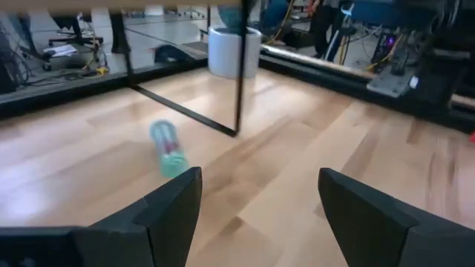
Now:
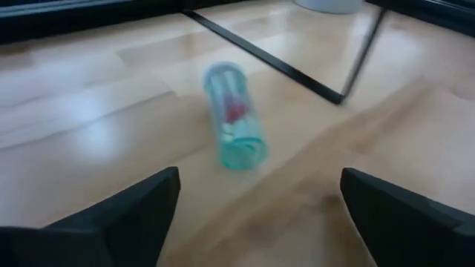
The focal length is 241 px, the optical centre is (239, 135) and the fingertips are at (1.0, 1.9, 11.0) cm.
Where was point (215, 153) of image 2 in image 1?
[159, 171]
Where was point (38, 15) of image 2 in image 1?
[12, 102]
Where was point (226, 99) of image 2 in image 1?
[163, 140]
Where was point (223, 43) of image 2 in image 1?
[159, 106]
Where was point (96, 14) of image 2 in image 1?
[63, 94]
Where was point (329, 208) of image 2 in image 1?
[224, 187]
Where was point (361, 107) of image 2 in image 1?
[248, 137]
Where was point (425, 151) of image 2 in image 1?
[279, 155]
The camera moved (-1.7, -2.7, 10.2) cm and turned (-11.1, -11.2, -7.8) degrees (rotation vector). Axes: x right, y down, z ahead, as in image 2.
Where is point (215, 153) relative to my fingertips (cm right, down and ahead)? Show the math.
In image 1: (159, 171)
Lens distortion: small
Without the rotation = (159, 171) rotated by (11.1, 11.2, 7.8) degrees = (208, 116)
Disparity in y = 116 - 153 = -37 px
Pixels from centre = 116 - 135 = -19 px
Depth = (focal length * move down - pixels from centre * move ahead) / disparity = (241 * (-2.7) - (-19) * 10.2) / (-37) = (-650.7 - (-193.8)) / (-37) = -456.9 / (-37) = 12.3 cm
Right of the camera = (x - centre x) * depth / focal length = (215 - 239) * 12.3 / 241 = -1.2 cm
Down from the camera = (y - centre y) * depth / focal length = (153 - 135) * 12.3 / 241 = 0.9 cm
Offset = (right, down, depth) - fingertips = (-1.2, 0.9, 12.3) - (1.0, 1.9, 11.0) = (-2.2, -1.0, 1.3) cm
Is that point where the fingertips would close? no
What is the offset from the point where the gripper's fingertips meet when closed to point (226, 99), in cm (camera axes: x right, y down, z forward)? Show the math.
In image 1: (163, 140)
Lens distortion: small, but the shift is too small to rely on once the turn is undone
Depth by eye: about 13.0 cm
Right of the camera = (x - centre x) * depth / focal length = (226 - 239) * 13.0 / 241 = -0.7 cm
Down from the camera = (y - centre y) * depth / focal length = (99 - 135) * 13.0 / 241 = -1.9 cm
Offset = (right, down, depth) - fingertips = (-0.7, -1.9, 13.0) - (1.0, 1.9, 11.0) = (-1.7, -3.8, 2.0) cm
Is that point where the fingertips would close? no
